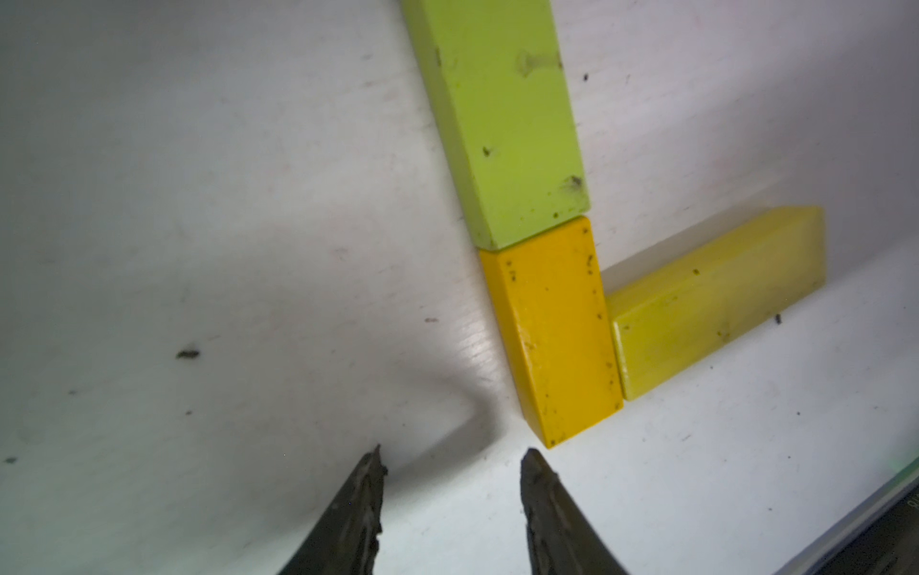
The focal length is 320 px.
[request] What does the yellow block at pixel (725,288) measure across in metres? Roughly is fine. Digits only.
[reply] 0.03
